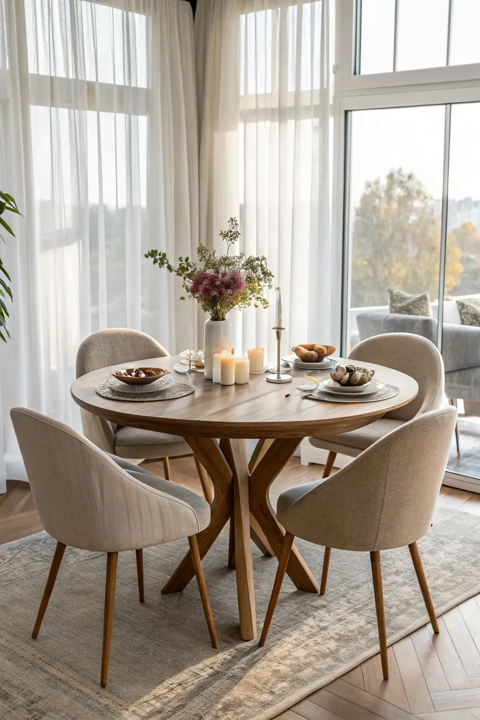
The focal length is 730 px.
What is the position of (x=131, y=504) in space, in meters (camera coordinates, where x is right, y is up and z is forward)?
(-0.32, -0.43, 2.16)

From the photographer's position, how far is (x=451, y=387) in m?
4.01

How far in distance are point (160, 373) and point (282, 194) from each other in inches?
77.7

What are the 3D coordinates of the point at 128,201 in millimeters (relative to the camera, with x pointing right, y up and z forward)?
(-658, 937, 4328)

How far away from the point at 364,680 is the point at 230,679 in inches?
16.5

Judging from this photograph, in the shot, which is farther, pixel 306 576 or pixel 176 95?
pixel 176 95

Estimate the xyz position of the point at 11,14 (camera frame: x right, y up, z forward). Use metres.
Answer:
(-1.15, 1.73, 3.67)

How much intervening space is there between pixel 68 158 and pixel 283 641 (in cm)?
277

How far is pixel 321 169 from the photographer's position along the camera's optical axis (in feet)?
13.6

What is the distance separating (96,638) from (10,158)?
2443mm

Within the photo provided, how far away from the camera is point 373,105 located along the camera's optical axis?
159 inches

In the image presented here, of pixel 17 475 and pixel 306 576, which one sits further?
pixel 17 475

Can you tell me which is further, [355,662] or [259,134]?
[259,134]

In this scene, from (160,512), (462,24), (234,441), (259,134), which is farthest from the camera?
(259,134)

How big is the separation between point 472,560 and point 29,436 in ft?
6.46

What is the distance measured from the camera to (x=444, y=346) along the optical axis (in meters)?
4.00

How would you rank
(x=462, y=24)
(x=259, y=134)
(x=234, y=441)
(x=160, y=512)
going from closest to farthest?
(x=160, y=512)
(x=234, y=441)
(x=462, y=24)
(x=259, y=134)

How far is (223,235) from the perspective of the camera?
8.88ft

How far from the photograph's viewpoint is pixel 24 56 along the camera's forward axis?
3764 mm

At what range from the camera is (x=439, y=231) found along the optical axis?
3920 millimetres

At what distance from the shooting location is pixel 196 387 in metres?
2.71

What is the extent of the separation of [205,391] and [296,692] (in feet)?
3.39

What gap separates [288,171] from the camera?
429 centimetres
